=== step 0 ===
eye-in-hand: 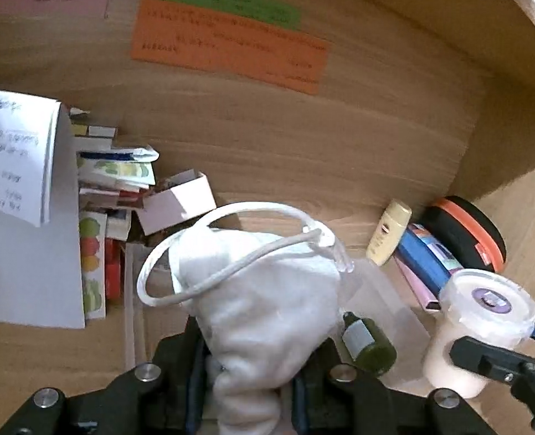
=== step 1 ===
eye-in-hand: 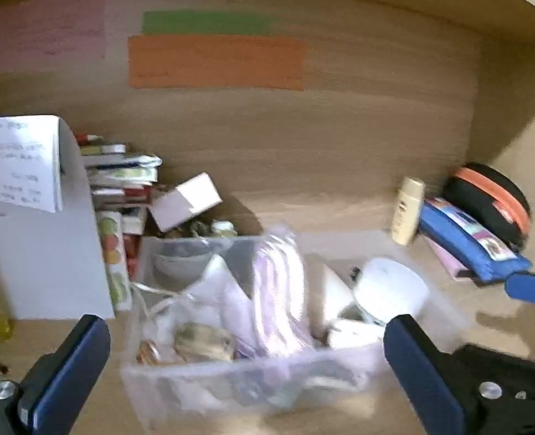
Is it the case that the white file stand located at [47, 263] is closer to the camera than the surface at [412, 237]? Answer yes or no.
yes
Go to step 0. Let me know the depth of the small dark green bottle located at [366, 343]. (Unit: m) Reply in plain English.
From where the picture was taken, the small dark green bottle located at [366, 343] is about 0.286 meters away.
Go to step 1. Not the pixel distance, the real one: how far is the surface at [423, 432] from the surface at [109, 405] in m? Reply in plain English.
The 3D distance between the surface at [423, 432] and the surface at [109, 405] comes to 0.252 meters.
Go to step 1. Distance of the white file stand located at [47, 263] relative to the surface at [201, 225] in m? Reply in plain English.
From the surface at [201, 225] to the white file stand located at [47, 263] it is 0.168 meters.
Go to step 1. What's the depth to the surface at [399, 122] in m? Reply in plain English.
The range from the camera to the surface at [399, 122] is 0.454 meters.
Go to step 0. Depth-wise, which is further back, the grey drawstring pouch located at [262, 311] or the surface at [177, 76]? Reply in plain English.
Of the grey drawstring pouch located at [262, 311] and the surface at [177, 76], the more remote from the camera is the surface at [177, 76].
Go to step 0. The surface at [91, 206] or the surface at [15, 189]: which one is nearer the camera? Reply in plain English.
In the depth comparison of the surface at [91, 206] and the surface at [15, 189], the closer one is the surface at [15, 189].
